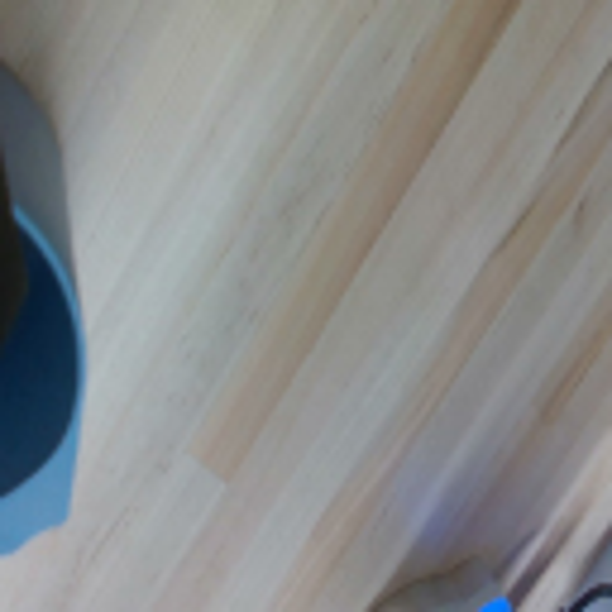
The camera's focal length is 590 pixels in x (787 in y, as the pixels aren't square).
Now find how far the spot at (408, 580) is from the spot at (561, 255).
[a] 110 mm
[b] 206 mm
[b]

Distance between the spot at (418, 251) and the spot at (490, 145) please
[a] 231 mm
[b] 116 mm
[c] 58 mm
[c]

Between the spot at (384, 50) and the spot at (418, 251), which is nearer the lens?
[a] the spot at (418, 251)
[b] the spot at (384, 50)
[b]

